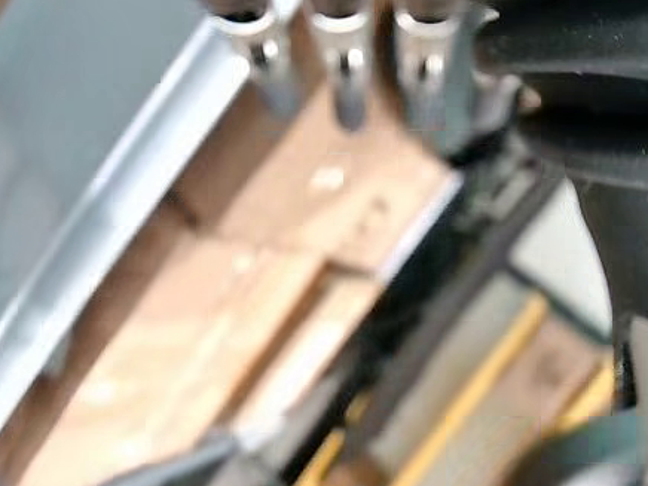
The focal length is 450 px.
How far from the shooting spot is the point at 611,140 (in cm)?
6.0

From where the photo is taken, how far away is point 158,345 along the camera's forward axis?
33.5 centimetres

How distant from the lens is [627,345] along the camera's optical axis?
0.086 meters

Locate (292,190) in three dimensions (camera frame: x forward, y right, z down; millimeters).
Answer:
(308, -22, -36)

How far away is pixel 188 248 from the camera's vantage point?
0.290 meters

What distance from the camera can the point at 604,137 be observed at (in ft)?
0.201

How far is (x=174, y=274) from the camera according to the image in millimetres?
295

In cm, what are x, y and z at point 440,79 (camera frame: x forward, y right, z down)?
(14.3, 3.9, -5.5)

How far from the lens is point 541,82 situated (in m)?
0.070

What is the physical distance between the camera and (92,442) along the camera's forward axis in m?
0.353

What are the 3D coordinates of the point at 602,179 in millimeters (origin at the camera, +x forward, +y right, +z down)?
(64, 42, -10)

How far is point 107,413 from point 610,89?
0.375m

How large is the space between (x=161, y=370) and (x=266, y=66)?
28.1 cm

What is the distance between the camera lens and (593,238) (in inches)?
3.16

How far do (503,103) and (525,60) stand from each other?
416mm
